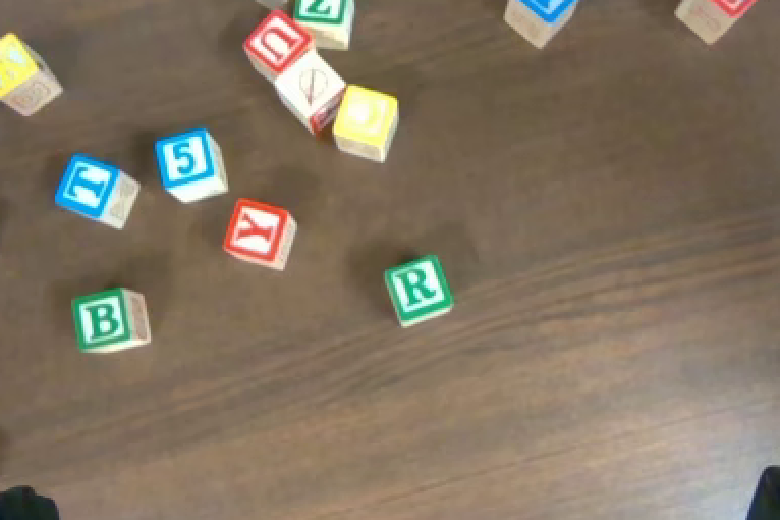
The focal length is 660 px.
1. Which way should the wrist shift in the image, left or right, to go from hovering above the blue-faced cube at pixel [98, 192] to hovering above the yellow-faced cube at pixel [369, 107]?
right
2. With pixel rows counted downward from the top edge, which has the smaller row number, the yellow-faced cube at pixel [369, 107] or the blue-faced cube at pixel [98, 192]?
the yellow-faced cube
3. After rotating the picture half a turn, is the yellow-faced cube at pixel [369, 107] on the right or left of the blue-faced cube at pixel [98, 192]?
left
